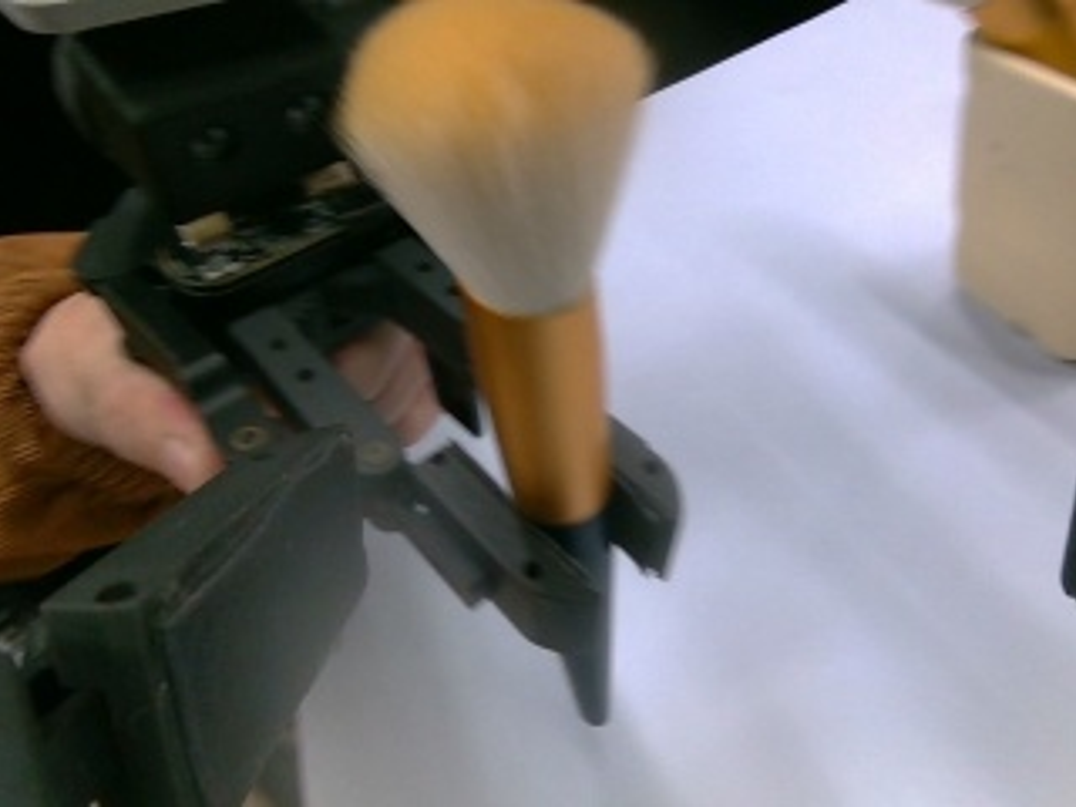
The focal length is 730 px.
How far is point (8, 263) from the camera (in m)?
0.22
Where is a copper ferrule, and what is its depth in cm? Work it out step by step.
Location: (539, 368)
Opposite edges: (491, 413), (605, 402)
Size in pixels = sqrt((605 - 491)**2 + (413 - 402)**2) = 115 px
Real size ~ 1.7 cm
Depth = focal length * real size / size in pixels = 730 * 1.7 / 115 = 10.8 cm
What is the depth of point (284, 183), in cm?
16.0
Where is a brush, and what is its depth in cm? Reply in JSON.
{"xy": [495, 85], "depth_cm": 6.5}
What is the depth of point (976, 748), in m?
0.20
